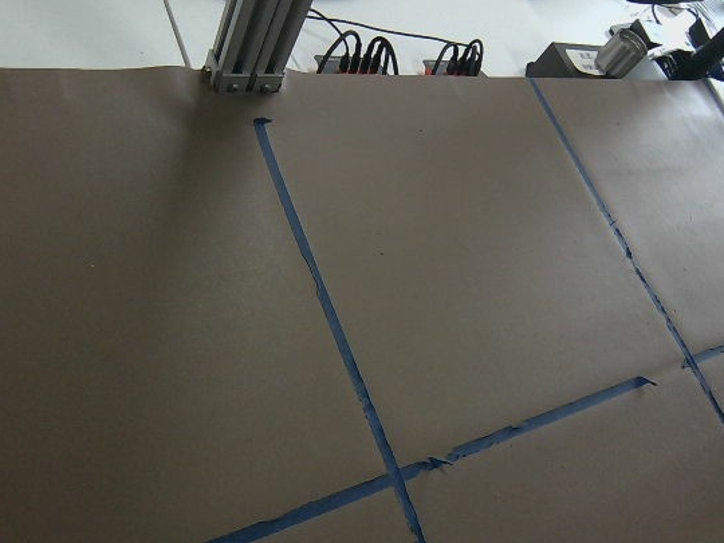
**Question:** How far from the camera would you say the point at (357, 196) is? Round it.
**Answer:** 0.59 m

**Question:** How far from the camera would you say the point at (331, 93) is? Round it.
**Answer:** 0.64 m

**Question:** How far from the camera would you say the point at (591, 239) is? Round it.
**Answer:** 0.71 m

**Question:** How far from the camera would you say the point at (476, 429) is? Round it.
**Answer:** 0.52 m

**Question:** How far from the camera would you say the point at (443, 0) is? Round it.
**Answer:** 1.01 m

